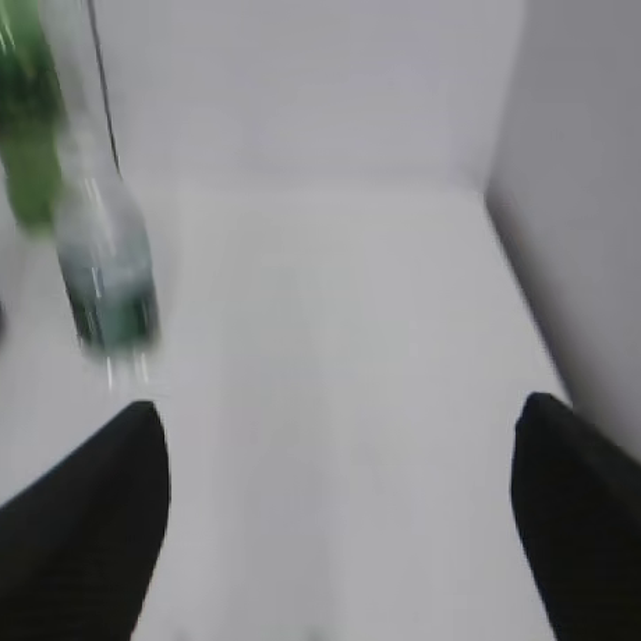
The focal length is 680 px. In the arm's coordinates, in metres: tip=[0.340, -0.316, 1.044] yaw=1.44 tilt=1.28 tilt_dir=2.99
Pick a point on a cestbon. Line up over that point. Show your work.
Cestbon: pixel (106, 272)
Spot straight below the gripper: below the picture
Offset right in the picture ≈ -0.141 m
Offset up in the picture ≈ 0.283 m
Picture right, in the arm's axes = (cos(yaw), sin(yaw)) = (cos(1.44), sin(1.44)) = (0.130, 0.991)
Picture up, in the arm's axes = (-sin(yaw), cos(yaw)) = (-0.991, 0.130)
Move = offset right * picture right + offset up * picture up = -0.141 * (0.130, 0.991) + 0.283 * (-0.991, 0.130) = (-0.299, -0.103) m
Target = tip + move = (0.340, -0.316) + (-0.299, -0.103) = (0.041, -0.419) m
Distance to move = sqrt((-0.299)^2 + (-0.103)^2) = 0.316 m
Lined up before moving (within 0.02 m)? 0.316 >= 0.02, so no
